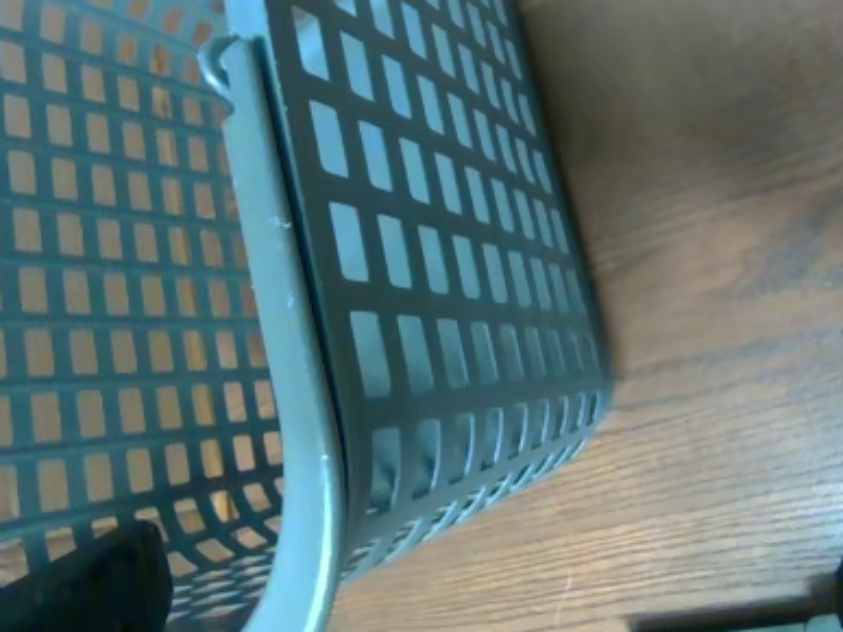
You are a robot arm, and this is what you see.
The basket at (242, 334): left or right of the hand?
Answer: To line up with the basket at (242, 334), the gripper must shift left.
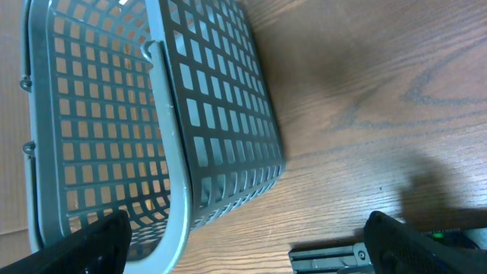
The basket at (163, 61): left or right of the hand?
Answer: To line up with the basket at (163, 61), the gripper must shift left.
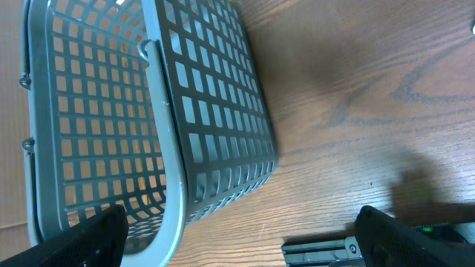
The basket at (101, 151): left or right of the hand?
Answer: To line up with the basket at (101, 151), the gripper must shift left.
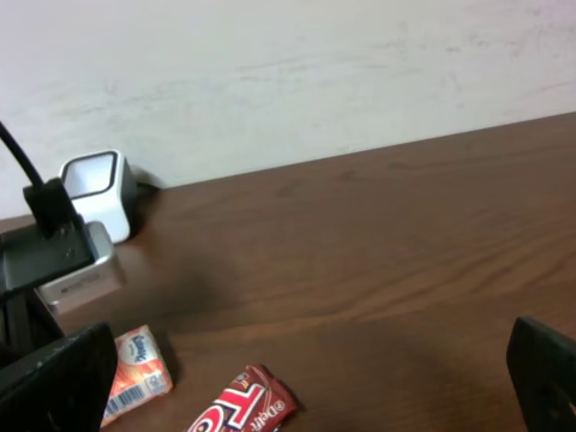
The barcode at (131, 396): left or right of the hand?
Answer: To line up with the barcode at (131, 396), the gripper must shift left.
